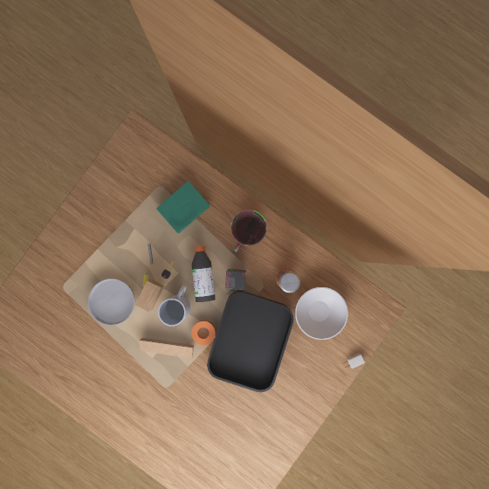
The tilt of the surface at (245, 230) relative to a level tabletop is 0°.
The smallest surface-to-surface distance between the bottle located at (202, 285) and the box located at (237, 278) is 0.035 metres.
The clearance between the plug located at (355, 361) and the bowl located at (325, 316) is 0.083 metres.
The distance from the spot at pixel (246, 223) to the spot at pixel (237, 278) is 0.193 metres.
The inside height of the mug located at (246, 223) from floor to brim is 0.118 metres.
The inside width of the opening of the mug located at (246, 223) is 0.088 metres.
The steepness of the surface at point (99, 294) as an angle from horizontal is 0°.
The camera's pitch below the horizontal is 89°.
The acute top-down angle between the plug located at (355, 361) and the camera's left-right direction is 24°.
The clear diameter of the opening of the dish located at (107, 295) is 0.124 metres.
